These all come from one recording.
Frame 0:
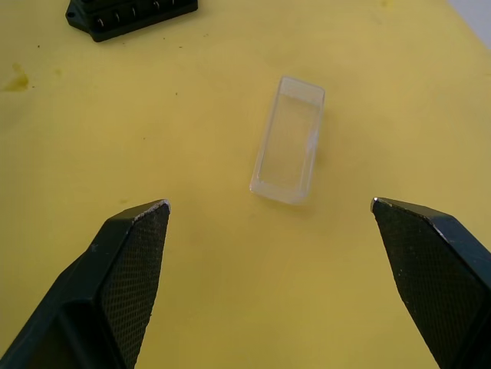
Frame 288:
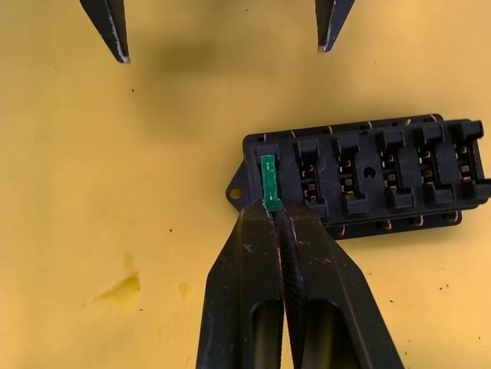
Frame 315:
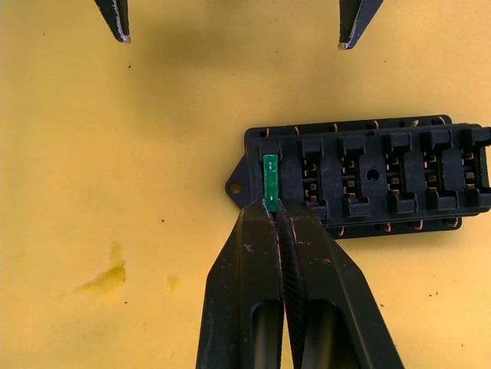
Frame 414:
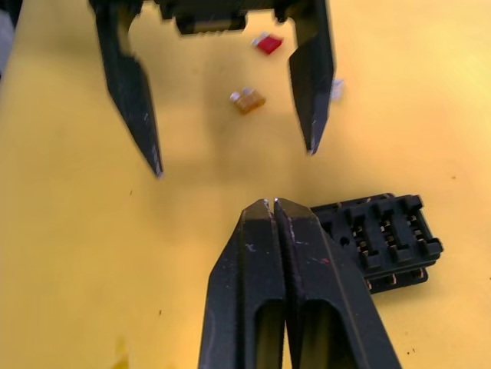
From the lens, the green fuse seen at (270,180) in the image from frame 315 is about 11cm away.
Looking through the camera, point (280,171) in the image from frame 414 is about 19cm away.
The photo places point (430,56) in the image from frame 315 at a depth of 14cm.
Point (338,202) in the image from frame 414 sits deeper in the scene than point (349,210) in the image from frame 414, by 4cm.
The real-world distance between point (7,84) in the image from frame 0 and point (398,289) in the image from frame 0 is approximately 27cm.
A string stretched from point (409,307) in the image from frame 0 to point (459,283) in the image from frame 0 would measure 2cm.
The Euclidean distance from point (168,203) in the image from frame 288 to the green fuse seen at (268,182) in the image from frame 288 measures 5cm.
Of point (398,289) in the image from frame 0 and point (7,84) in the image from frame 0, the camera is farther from point (7,84) in the image from frame 0.
